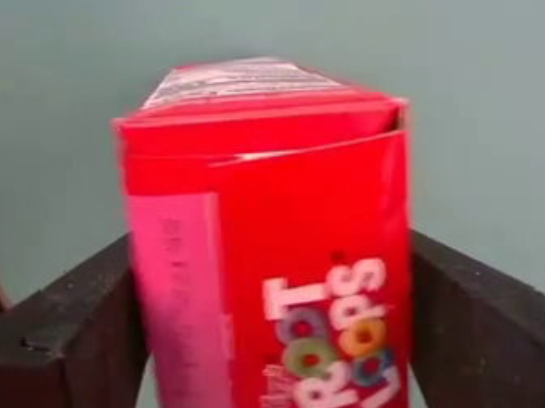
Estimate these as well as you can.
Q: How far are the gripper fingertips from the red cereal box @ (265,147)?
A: 4.3cm from the fingertips.
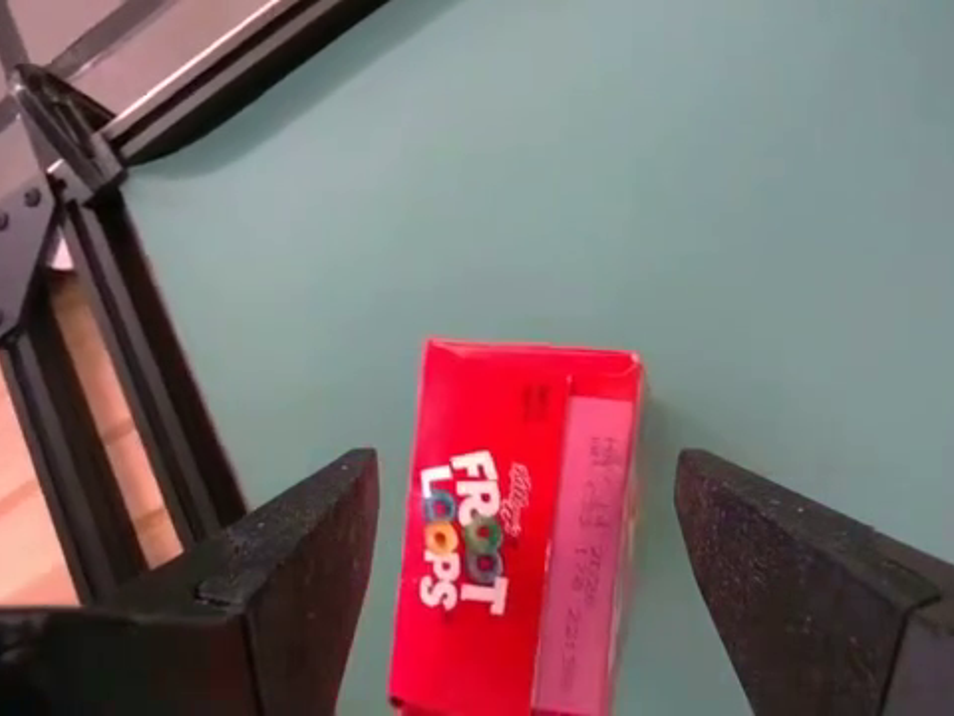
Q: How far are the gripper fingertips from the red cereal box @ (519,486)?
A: 1.1cm from the fingertips.
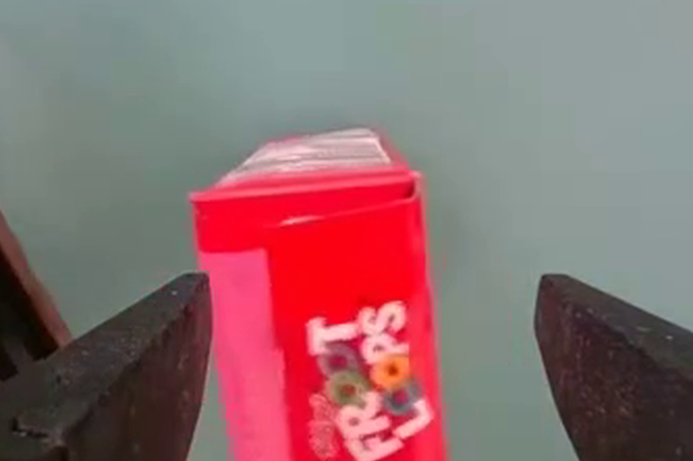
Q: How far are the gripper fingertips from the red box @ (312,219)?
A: 1.8cm from the fingertips.
